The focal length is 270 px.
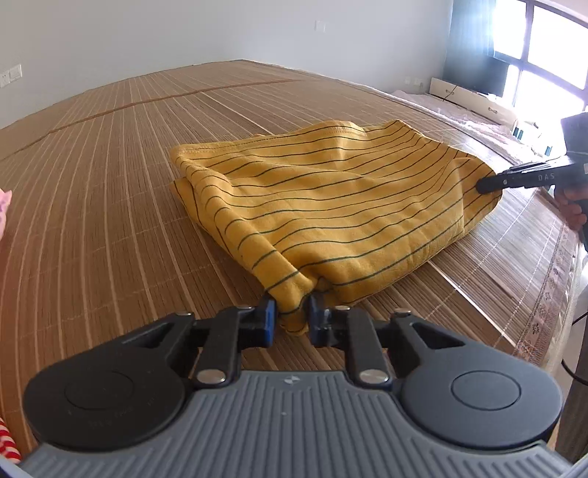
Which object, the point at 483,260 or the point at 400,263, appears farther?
the point at 483,260

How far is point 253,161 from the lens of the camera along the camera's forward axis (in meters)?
0.246

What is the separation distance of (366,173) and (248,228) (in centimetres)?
16.7

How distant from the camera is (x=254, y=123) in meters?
0.447

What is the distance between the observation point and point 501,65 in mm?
1872

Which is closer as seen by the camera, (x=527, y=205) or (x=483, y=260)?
(x=483, y=260)

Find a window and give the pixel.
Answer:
[544, 48]

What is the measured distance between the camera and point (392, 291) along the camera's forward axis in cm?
19.9

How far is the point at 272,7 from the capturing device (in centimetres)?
134.2

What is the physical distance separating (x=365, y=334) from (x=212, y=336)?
5.0 centimetres

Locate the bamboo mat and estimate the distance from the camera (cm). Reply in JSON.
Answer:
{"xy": [110, 177], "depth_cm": 30.2}

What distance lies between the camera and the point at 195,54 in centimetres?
131.4

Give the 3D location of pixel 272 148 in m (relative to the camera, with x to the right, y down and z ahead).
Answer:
(-0.022, -0.089, 0.285)

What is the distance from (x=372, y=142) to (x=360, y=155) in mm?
49

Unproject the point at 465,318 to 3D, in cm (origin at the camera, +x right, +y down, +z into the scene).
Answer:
(13.7, 6.9, 17.9)

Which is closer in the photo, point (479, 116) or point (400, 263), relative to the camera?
point (400, 263)

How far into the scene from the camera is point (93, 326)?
0.155 metres

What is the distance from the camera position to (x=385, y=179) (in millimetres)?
263

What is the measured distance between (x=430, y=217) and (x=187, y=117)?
461 mm
